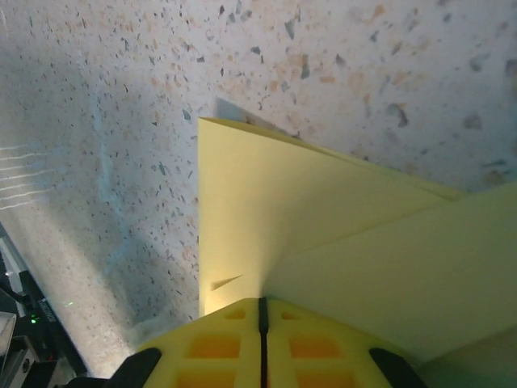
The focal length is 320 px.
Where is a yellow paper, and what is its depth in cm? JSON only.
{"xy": [424, 280], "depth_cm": 5.9}
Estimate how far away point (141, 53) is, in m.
0.10
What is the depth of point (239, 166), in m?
0.08
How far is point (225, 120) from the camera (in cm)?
8.5
